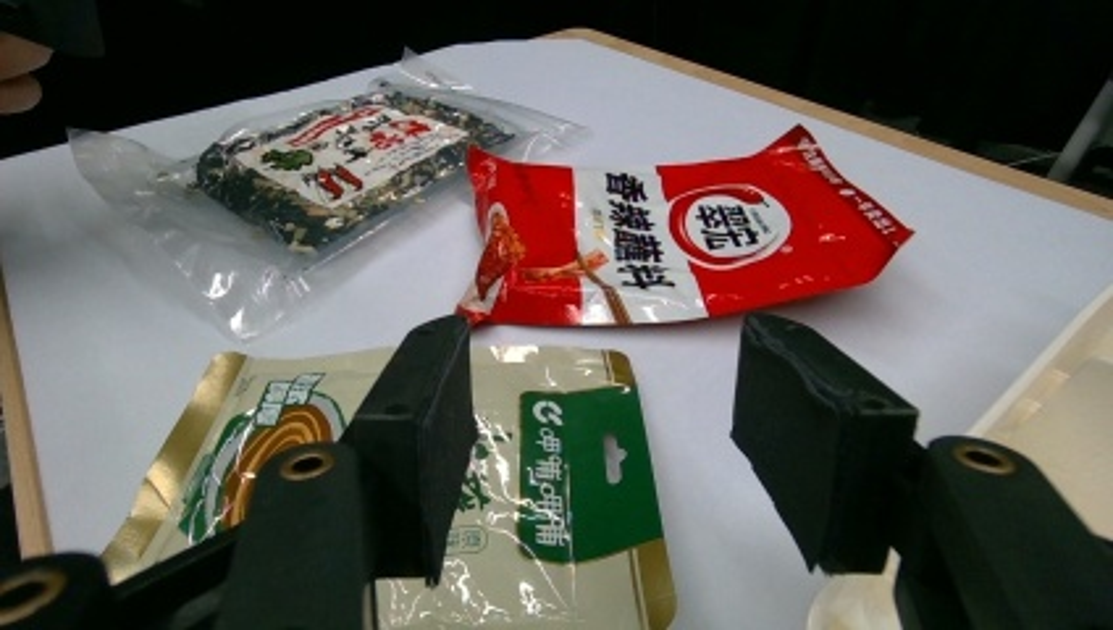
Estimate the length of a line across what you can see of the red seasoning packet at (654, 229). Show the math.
Actual span ≈ 20.1 cm
Edges: (487, 240), (891, 214)
Span in the image = √((891 - 487)² + (240 - 214)²) = 405 px
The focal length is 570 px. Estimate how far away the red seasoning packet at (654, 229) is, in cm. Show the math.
Depth = focal length · actual span / span in the image = 570 · 20.1 / 405 = 28.3 cm
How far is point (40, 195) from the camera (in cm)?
36.7
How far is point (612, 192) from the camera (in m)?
0.343
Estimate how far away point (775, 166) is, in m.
0.353
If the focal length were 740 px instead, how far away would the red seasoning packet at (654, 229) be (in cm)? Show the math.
Depth = focal length · actual span / span in the image = 740 · 20.1 / 405 = 36.7 cm
